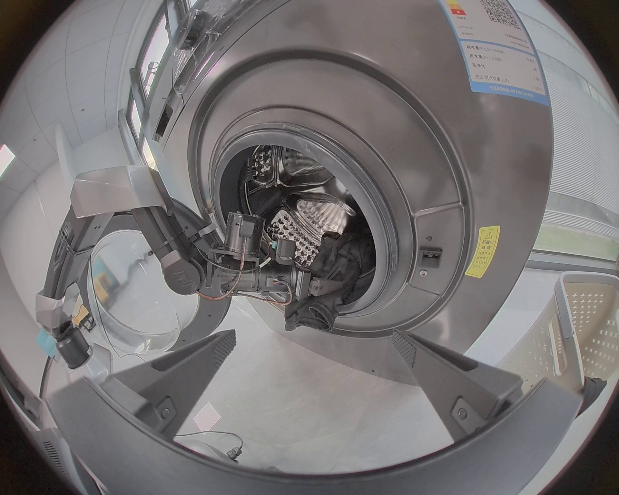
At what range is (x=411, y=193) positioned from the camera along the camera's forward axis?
0.122 m

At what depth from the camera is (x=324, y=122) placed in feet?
0.402

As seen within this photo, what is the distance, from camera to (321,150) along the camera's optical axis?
0.134 meters

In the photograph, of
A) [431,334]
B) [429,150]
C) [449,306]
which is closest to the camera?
[429,150]

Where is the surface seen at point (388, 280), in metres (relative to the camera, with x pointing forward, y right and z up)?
(0.182, 0.090, -0.039)

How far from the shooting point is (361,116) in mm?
105

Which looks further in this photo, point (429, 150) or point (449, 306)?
point (449, 306)

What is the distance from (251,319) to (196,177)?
2.131ft

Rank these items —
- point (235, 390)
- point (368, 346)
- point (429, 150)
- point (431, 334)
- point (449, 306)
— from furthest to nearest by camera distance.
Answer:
point (235, 390) → point (368, 346) → point (431, 334) → point (449, 306) → point (429, 150)

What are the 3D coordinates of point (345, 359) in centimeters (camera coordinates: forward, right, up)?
(41.6, 10.0, -32.2)

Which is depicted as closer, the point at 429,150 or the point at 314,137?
the point at 429,150

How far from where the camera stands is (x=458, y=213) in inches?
4.09

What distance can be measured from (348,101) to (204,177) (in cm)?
26.8

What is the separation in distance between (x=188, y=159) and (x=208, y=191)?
7.3 centimetres

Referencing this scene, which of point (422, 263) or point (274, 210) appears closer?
point (422, 263)

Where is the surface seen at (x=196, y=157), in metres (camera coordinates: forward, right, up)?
(0.231, -0.194, 0.153)

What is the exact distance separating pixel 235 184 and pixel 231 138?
0.365ft

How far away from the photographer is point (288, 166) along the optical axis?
51.7cm

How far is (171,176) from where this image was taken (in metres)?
0.319

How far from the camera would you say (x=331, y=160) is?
0.443ft

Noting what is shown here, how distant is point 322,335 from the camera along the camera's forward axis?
0.389 metres

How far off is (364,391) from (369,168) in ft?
1.800

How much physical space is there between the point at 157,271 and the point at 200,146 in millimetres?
253
